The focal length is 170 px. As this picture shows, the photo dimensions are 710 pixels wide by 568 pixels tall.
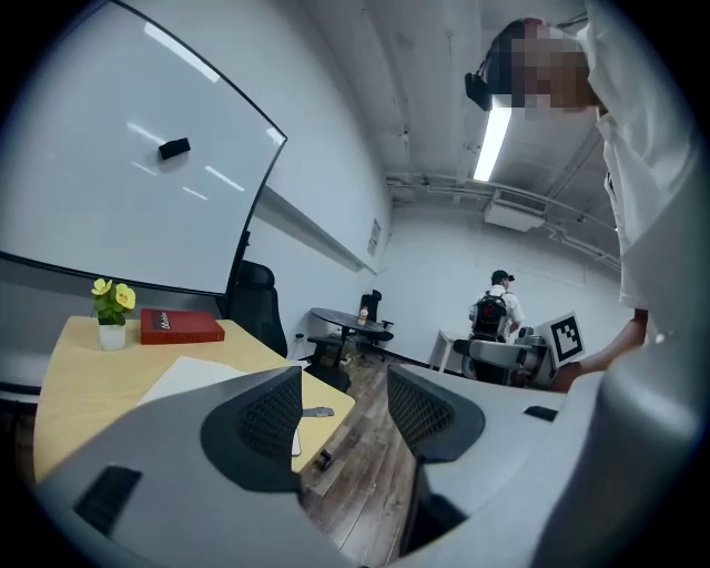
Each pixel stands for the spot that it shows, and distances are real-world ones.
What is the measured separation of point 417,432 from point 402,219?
145.29 inches

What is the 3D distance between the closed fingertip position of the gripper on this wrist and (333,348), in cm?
211.3

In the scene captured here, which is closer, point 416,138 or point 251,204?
point 251,204

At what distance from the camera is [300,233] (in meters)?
1.42

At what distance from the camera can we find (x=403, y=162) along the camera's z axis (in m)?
2.23

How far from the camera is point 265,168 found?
27.31 inches

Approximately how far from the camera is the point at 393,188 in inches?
113.33

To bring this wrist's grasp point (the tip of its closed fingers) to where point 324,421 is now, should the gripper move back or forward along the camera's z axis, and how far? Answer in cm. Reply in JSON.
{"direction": "forward", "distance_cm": 18.5}

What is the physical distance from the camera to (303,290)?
1.63 metres

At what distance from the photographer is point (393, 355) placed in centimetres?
298.2

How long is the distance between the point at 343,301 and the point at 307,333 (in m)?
0.79

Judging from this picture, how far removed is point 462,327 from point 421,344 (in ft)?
2.62

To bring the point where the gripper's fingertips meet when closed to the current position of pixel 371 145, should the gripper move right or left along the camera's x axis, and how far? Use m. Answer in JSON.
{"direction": "right", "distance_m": 0.248}

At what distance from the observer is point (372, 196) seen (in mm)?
2316

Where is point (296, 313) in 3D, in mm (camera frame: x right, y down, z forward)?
(-553, 298, 1604)

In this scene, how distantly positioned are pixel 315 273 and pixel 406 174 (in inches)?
86.05

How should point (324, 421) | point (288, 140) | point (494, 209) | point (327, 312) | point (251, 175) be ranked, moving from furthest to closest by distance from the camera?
point (494, 209) > point (327, 312) > point (288, 140) > point (251, 175) > point (324, 421)

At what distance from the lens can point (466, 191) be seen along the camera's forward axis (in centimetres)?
234.1

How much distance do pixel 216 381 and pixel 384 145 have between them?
290.4 cm

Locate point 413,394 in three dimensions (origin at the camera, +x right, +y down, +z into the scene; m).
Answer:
(0.035, 0.064, 0.083)

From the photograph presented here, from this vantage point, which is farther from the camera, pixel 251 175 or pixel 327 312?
pixel 327 312

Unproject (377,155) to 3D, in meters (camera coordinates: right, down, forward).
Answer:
(0.383, -1.950, 2.187)

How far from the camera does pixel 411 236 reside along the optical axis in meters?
3.20

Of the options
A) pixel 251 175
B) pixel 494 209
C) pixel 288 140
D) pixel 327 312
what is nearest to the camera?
pixel 251 175

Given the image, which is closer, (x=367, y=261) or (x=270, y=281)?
(x=270, y=281)

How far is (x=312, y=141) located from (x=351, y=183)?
2.356 feet

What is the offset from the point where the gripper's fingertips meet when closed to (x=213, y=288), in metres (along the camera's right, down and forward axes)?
(-0.622, -0.029, 0.509)
